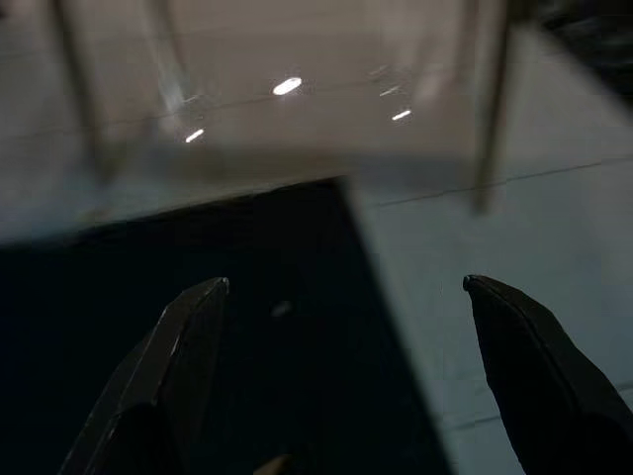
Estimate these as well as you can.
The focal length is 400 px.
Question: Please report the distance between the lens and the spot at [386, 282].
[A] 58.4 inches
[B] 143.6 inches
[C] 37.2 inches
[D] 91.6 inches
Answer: C

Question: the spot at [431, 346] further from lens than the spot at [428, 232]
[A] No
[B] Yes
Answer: A

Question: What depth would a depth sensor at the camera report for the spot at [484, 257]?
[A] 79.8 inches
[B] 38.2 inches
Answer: B

